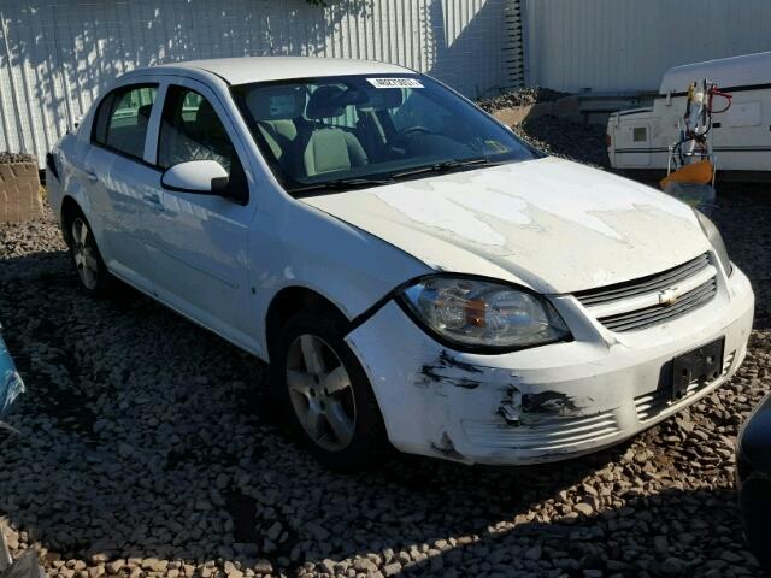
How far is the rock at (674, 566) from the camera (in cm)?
280.1
